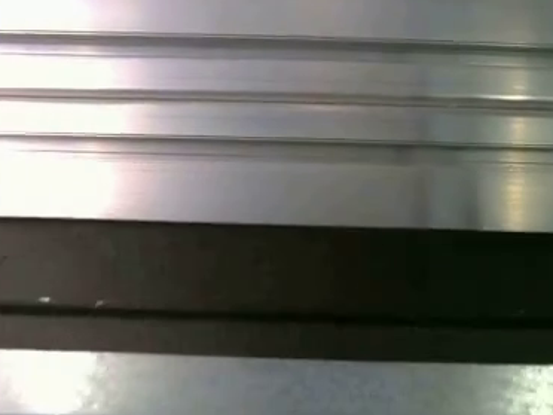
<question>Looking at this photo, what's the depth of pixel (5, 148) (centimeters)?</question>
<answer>24.3</answer>
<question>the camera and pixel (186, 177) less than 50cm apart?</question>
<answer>Yes.</answer>
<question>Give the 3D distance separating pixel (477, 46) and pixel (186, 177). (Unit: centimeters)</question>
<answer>12.7</answer>
